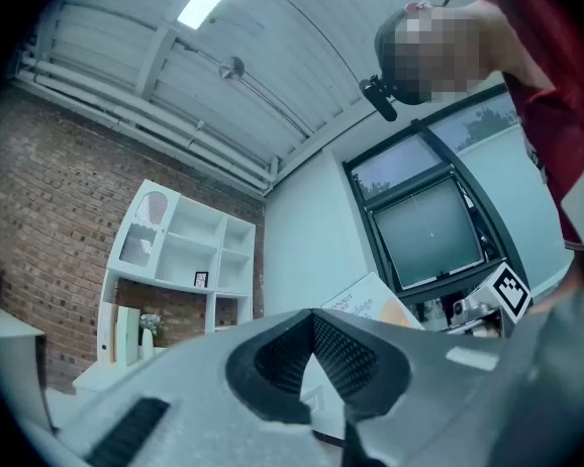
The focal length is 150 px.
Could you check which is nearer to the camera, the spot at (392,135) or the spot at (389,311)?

the spot at (389,311)

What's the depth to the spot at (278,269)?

1.55 m

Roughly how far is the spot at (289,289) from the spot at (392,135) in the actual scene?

2.06 m

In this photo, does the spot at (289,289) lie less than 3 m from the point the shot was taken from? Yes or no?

yes

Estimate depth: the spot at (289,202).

1.79 m

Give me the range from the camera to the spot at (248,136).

1.67 m

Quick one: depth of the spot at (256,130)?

1.62 m

